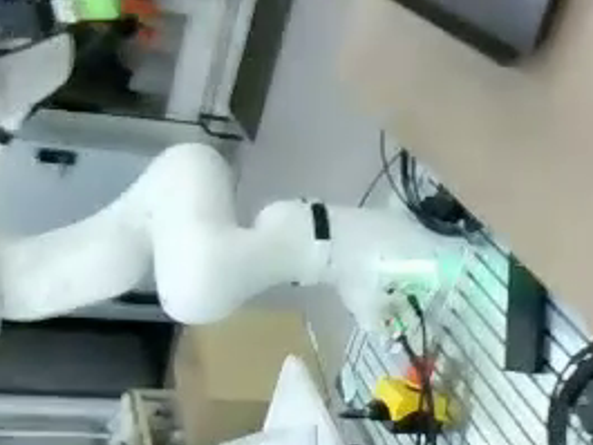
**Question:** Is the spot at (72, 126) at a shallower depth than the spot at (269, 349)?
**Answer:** No.

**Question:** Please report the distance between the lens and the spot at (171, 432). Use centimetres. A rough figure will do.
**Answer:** 359 centimeters.

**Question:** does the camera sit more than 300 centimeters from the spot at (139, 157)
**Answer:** Yes.

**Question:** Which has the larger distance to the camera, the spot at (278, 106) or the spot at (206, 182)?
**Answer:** The spot at (278, 106).

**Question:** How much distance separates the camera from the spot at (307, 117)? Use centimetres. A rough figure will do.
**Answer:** 352 centimeters.

